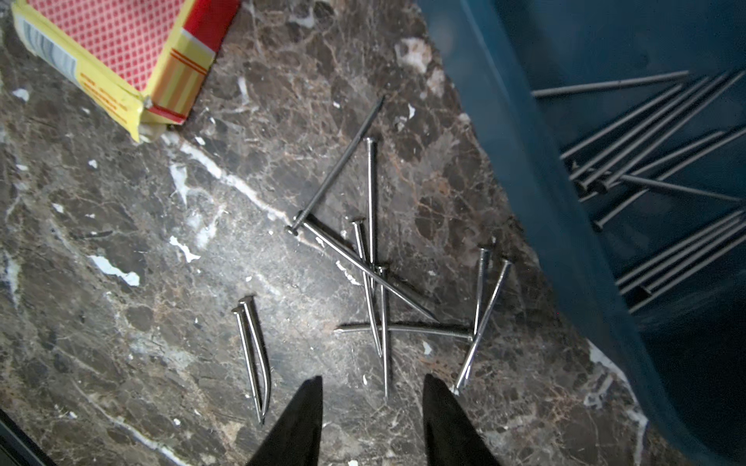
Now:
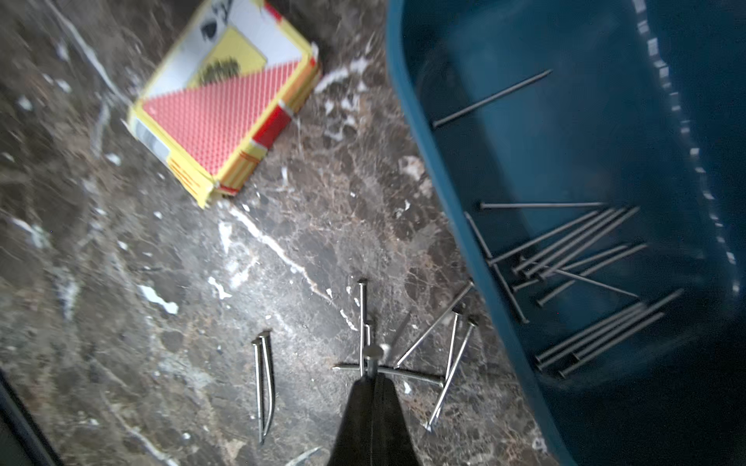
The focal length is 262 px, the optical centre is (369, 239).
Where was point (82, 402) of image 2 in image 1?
[55, 395]
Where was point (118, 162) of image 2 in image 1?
[27, 98]
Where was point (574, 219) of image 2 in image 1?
[649, 101]
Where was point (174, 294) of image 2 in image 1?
[132, 263]
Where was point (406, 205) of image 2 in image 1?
[410, 111]
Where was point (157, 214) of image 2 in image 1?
[92, 163]
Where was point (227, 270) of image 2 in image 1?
[190, 225]
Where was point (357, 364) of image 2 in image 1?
[363, 323]
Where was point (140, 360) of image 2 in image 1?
[109, 344]
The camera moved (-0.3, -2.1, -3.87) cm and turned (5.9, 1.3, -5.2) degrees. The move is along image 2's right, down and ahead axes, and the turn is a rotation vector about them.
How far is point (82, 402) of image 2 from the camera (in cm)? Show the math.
Match in image 1: (55, 395)
Lens distortion: small, but non-square pixels can throw off triangulation
Depth ≈ 19.4 cm
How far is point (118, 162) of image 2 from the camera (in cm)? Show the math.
Match in image 1: (27, 98)
Lens distortion: small, but non-square pixels can throw off triangulation
Depth ≈ 17.6 cm
